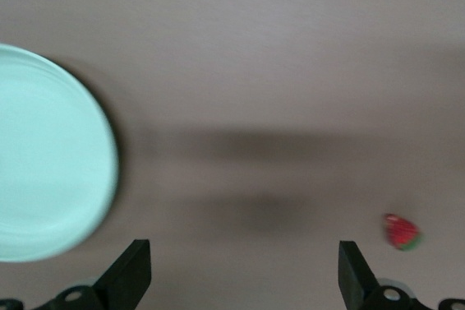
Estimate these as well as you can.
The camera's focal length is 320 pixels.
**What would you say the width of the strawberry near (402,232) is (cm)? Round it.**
about 4 cm

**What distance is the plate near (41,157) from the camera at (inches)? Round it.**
about 12 in

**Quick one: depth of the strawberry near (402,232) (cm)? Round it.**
about 31 cm

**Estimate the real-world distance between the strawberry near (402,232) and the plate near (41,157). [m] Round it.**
about 0.36 m

